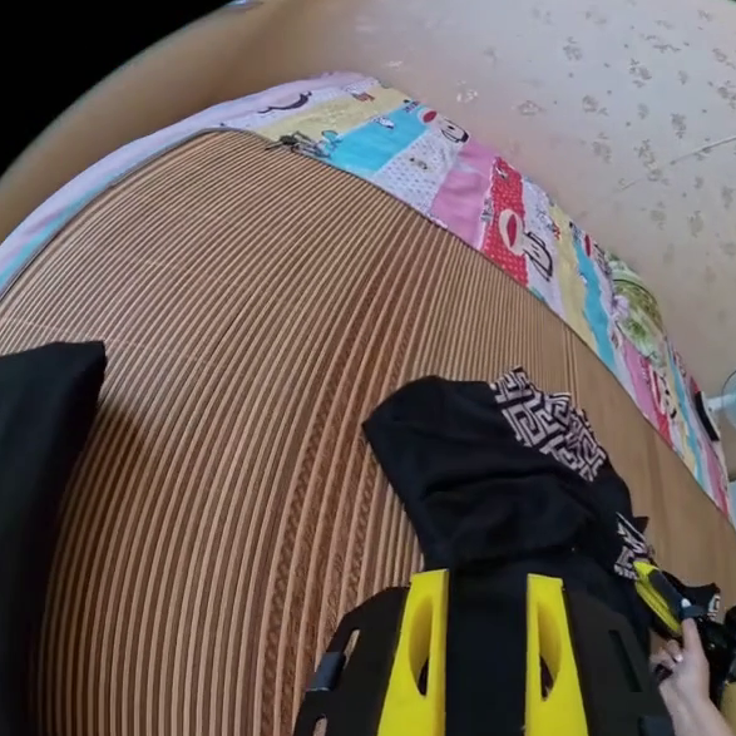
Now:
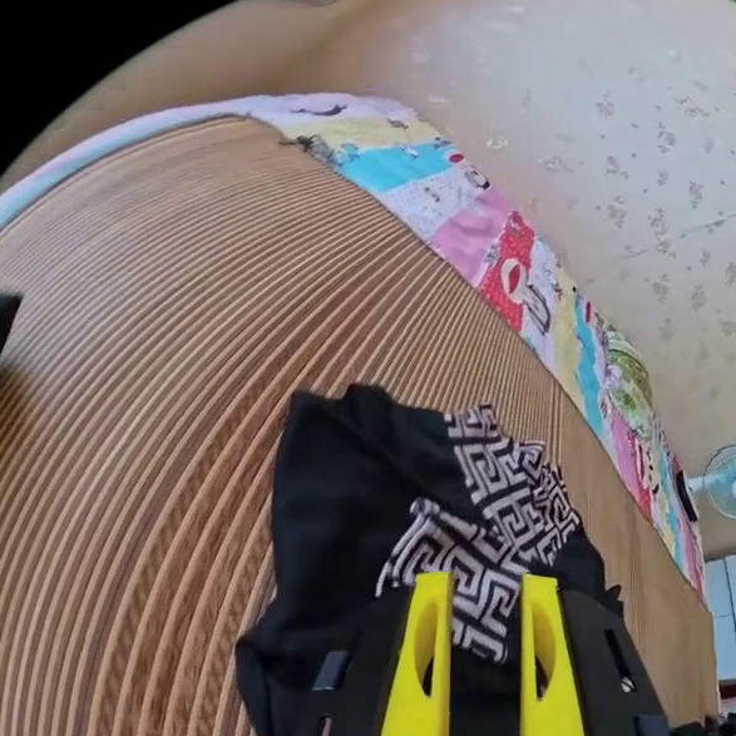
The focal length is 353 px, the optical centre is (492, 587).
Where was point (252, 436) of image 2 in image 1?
[339, 426]
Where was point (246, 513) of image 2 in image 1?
[349, 486]
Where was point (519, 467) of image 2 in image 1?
[553, 417]
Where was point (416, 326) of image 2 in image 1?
[440, 302]
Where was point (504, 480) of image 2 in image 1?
[543, 431]
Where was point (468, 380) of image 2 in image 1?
[491, 342]
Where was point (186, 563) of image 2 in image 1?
[314, 530]
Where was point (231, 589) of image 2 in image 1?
[351, 544]
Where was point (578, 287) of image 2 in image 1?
[574, 221]
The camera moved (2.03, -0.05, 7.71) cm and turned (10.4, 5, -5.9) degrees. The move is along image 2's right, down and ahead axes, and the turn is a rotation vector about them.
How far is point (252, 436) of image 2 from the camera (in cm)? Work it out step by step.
In image 1: (339, 426)
Lens distortion: too large to triangulate
Estimated depth ≈ 18.2 cm
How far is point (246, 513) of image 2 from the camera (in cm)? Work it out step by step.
In image 1: (349, 486)
Lens distortion: too large to triangulate
Estimated depth ≈ 17.7 cm
